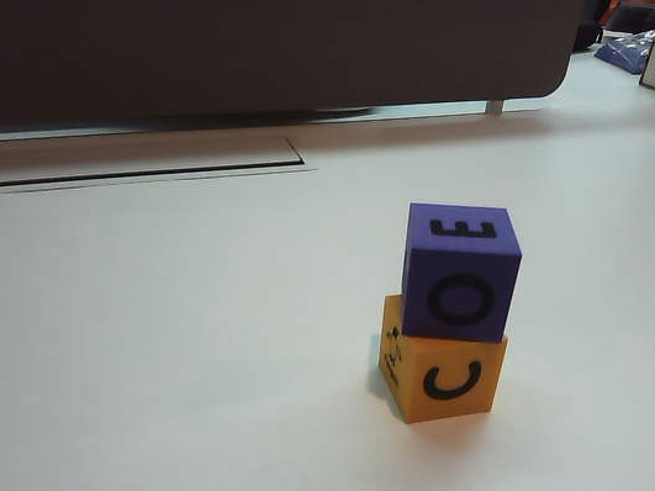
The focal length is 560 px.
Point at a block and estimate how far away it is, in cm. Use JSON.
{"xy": [461, 265], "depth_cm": 25.8}
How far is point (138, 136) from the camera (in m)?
0.680
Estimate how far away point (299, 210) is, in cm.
52.4
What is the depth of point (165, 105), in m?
0.671
